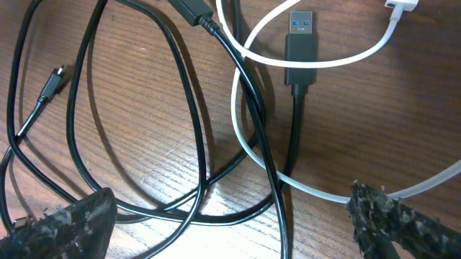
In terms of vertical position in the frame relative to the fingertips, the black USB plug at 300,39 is further up.
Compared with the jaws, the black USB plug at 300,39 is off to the right.
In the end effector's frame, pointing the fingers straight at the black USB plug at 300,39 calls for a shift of 3.9 centimeters to the right and 6.2 centimeters up.
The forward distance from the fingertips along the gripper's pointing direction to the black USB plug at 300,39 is 6.4 centimeters.
